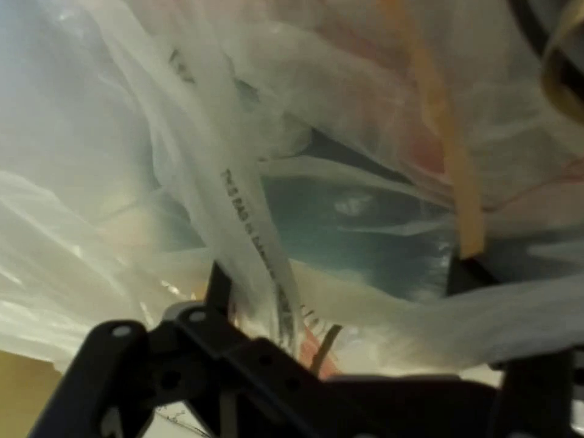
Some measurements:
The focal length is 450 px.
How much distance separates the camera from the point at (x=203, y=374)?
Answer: Roughly 11.2 cm
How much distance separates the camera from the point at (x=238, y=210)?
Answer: Roughly 13.2 cm
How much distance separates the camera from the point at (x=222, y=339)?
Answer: Roughly 10.6 cm
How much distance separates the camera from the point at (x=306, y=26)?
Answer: Roughly 16.2 cm
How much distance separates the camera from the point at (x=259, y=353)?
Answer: Roughly 9.4 cm
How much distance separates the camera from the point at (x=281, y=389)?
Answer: Roughly 8.4 cm
